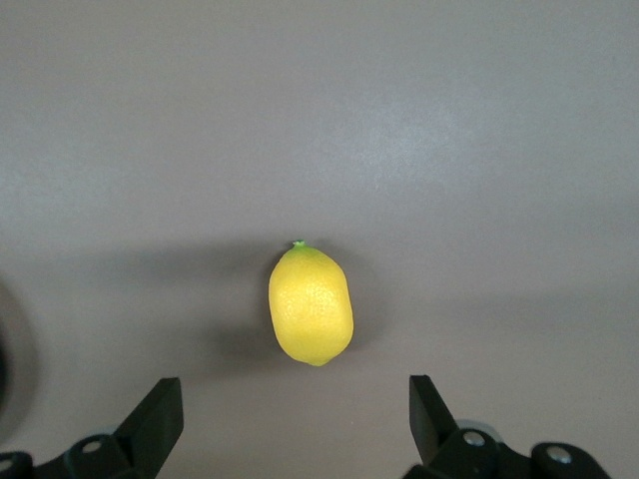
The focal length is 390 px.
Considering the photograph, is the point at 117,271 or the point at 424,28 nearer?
the point at 424,28

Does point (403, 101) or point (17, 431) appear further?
point (17, 431)

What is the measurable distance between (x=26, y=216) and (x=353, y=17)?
1.013 feet

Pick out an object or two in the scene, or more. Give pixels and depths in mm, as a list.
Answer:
- lemon [311,304]: 260 mm

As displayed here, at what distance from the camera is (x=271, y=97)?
0.990 ft

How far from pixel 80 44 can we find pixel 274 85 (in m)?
0.15

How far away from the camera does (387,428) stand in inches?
13.06

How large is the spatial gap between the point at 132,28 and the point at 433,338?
0.35 m

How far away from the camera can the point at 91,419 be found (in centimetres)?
33.6

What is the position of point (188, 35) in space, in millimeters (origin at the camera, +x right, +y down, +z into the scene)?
(-104, -160, 297)

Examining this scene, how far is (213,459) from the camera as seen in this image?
0.34 metres

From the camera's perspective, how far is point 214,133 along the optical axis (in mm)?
306

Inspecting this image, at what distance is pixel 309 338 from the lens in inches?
10.28

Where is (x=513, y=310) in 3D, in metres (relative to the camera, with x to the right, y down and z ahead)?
(0.159, 0.058, 0.318)

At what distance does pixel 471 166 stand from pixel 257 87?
0.591ft

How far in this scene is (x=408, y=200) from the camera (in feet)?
1.01

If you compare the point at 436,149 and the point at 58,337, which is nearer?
the point at 436,149

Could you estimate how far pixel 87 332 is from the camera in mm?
326
